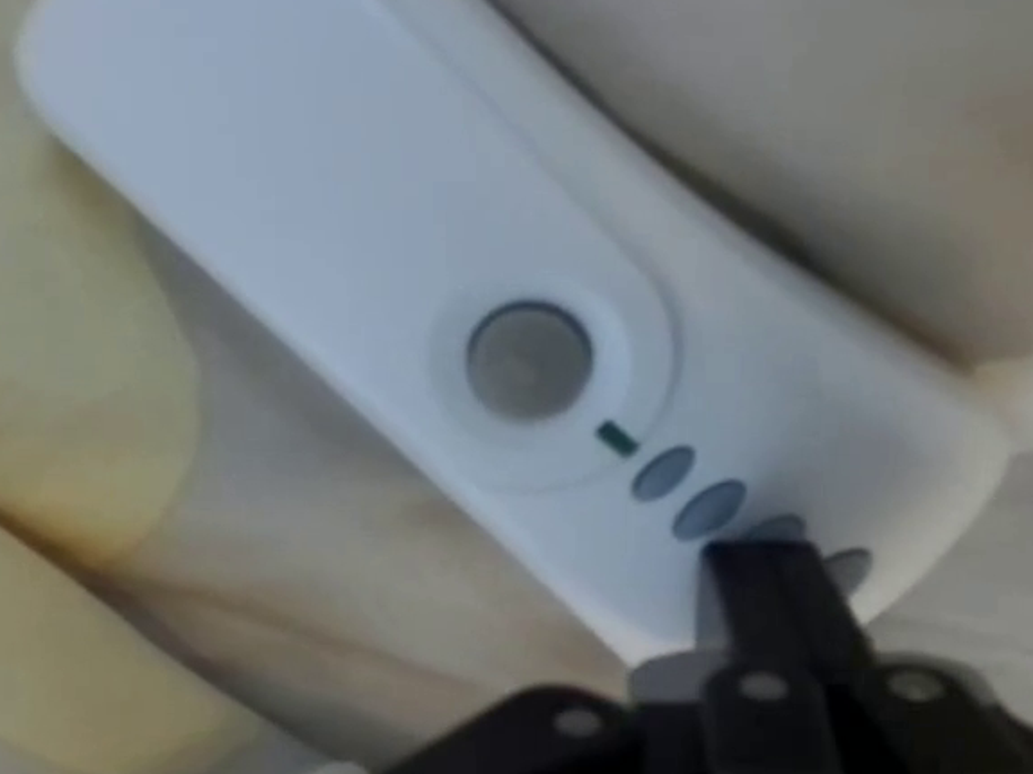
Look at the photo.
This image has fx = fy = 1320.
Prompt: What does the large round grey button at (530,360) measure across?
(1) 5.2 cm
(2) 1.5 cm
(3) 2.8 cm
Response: (2)

